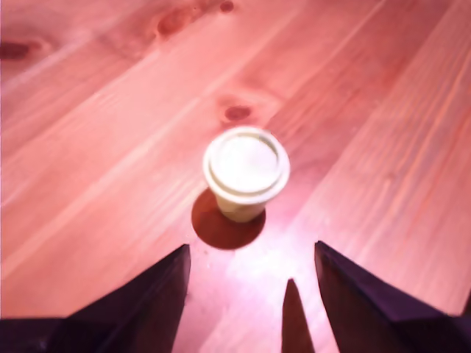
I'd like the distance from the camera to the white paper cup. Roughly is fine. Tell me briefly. Close to 5 inches.
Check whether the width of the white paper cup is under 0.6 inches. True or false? False.
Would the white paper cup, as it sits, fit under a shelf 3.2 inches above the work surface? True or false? True.
